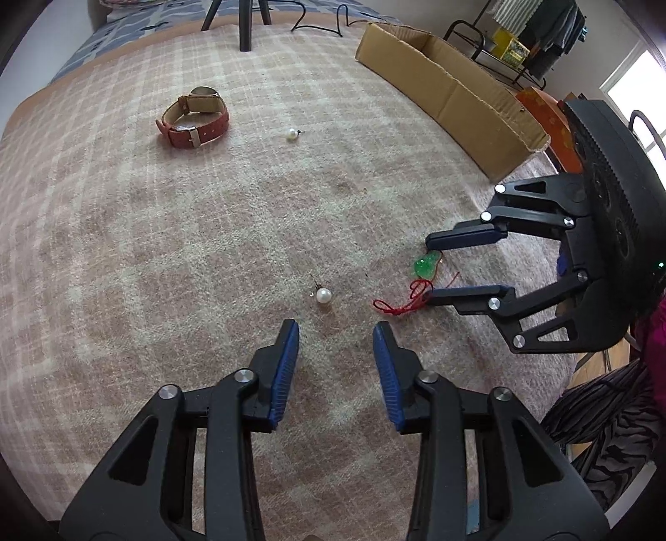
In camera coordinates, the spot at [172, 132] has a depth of 15 centimeters.
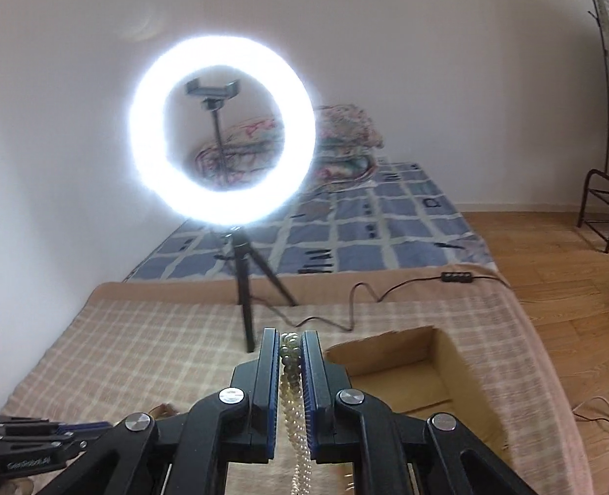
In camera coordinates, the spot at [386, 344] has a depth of 38 centimeters.
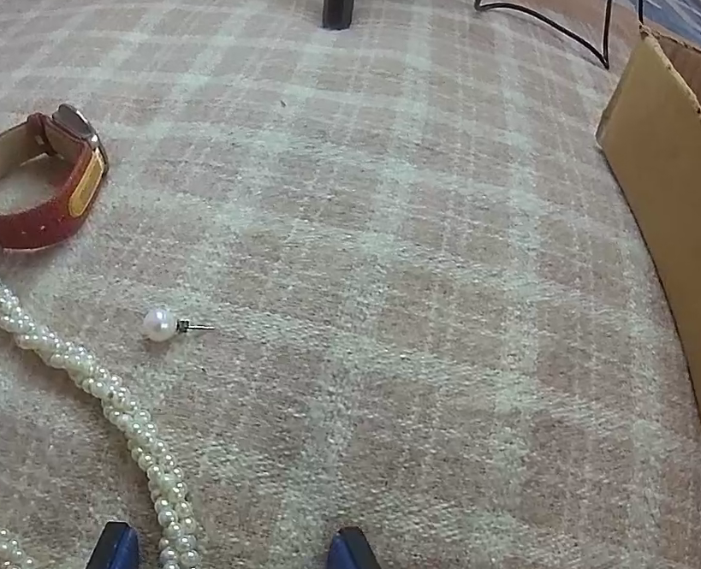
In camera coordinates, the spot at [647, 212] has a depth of 19 centimeters.
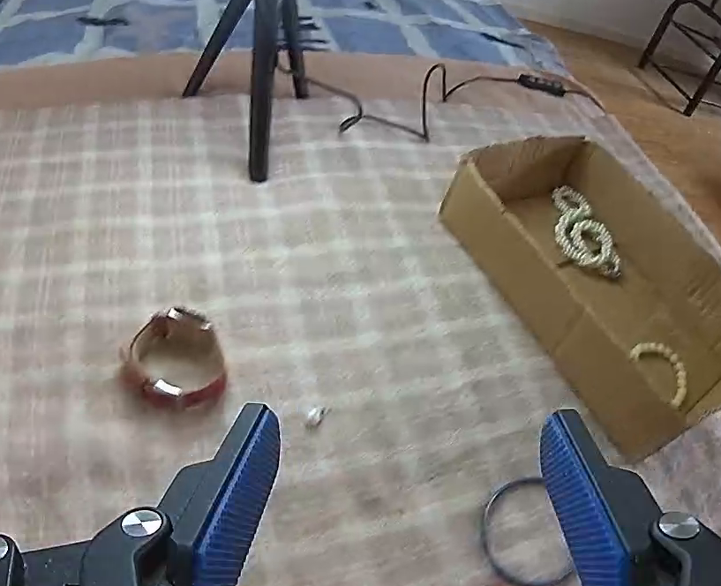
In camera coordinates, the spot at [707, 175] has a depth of 138 centimeters.
